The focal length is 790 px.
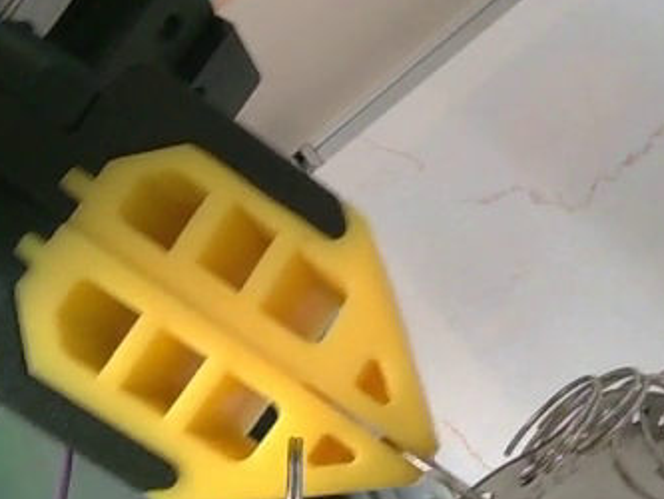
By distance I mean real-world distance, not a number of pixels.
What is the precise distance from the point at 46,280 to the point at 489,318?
0.380 m

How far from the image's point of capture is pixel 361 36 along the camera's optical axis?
0.709 m

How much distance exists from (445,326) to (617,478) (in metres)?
0.338

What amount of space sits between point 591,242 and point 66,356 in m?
0.394

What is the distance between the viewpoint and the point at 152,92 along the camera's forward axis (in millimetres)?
110

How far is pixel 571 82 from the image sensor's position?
21.08 inches

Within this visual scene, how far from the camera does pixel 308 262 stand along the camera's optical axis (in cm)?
11.2

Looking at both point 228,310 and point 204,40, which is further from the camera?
point 204,40

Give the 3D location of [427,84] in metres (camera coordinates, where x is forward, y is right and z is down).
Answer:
(0.622, 0.074, -0.129)

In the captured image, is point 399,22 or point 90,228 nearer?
point 90,228

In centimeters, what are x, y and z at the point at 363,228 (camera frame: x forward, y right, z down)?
(11.3, 0.4, -0.3)

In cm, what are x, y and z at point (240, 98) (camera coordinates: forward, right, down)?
(17.3, -2.0, -3.3)

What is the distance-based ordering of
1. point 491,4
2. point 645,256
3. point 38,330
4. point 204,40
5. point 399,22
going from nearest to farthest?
point 38,330 → point 204,40 → point 645,256 → point 491,4 → point 399,22

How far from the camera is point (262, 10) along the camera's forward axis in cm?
65.6

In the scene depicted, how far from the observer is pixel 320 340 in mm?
110

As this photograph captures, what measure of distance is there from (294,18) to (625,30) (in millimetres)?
270

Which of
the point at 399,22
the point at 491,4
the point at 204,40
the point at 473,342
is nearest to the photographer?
the point at 204,40

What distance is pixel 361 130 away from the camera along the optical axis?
2.165 ft

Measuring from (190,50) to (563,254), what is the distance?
0.345 metres

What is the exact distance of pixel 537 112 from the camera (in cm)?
53.7

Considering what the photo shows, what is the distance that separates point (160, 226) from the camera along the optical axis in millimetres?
114

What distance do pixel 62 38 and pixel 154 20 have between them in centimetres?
1.7

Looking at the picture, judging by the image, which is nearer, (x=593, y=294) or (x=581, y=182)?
(x=593, y=294)
